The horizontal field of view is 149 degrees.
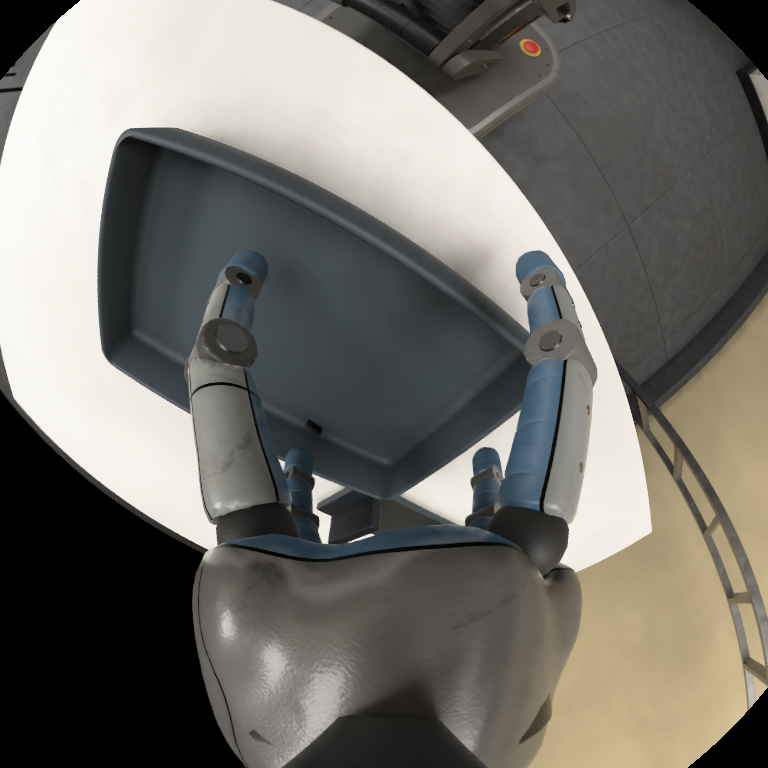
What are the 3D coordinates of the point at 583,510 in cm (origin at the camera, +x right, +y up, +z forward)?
(24.8, -15.7, 28.5)

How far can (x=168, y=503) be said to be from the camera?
0.31m

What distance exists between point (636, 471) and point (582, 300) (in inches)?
10.02

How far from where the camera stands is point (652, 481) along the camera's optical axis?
840 millimetres

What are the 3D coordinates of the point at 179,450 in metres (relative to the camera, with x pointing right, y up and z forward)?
(-0.195, -0.063, 0.230)

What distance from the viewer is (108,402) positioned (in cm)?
19.8

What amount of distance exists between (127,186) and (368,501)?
10.41 inches

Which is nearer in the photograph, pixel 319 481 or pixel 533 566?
pixel 533 566

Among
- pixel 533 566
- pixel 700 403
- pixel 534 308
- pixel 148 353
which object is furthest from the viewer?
pixel 700 403

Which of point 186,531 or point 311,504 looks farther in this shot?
point 186,531

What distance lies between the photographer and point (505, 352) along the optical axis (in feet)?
0.48

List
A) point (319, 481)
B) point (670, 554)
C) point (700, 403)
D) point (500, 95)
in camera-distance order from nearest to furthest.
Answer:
point (319, 481) → point (500, 95) → point (670, 554) → point (700, 403)

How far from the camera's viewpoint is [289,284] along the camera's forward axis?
12.9cm

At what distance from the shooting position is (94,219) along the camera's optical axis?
103 mm

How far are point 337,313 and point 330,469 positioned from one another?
10.0cm

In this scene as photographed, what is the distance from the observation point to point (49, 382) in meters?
0.19

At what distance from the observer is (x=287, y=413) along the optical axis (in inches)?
7.35

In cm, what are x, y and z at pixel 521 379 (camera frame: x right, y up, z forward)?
(6.7, 0.2, 13.4)

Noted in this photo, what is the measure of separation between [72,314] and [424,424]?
0.988 ft

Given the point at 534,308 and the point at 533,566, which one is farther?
the point at 534,308

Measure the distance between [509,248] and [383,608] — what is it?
0.487 ft

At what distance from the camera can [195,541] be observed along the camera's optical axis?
1.280 ft

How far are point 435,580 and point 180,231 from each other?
0.17 meters
